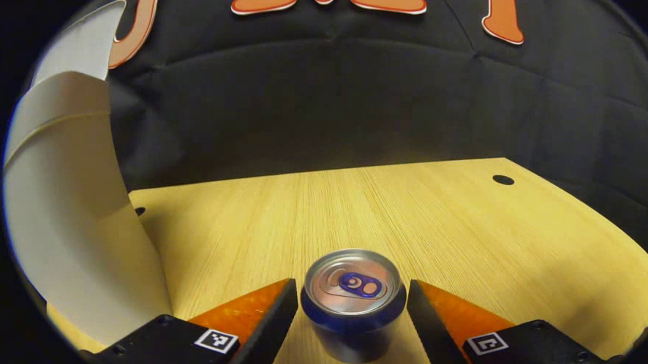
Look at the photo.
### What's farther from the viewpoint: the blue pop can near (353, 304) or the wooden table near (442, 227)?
The wooden table

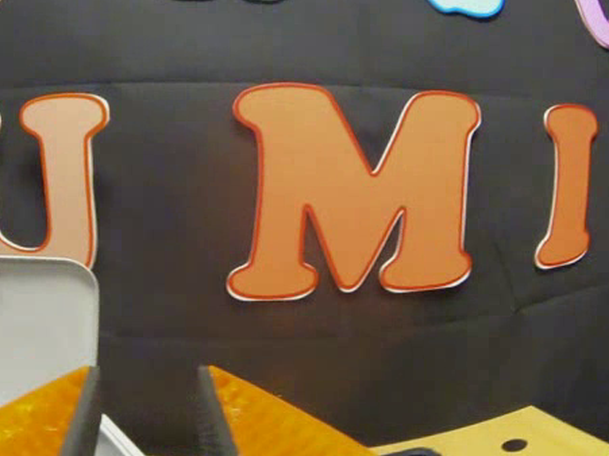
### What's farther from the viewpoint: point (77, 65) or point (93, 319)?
Point (77, 65)

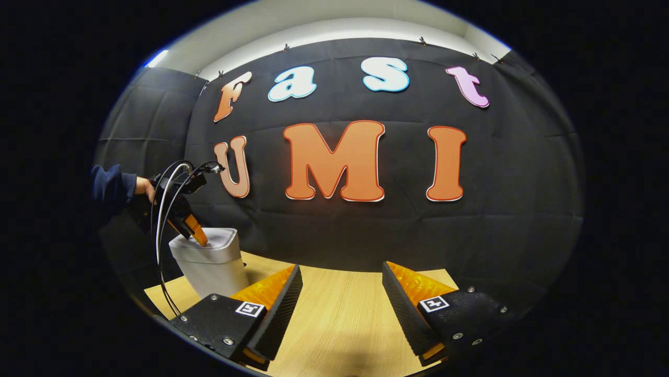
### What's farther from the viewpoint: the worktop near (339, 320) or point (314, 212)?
Point (314, 212)

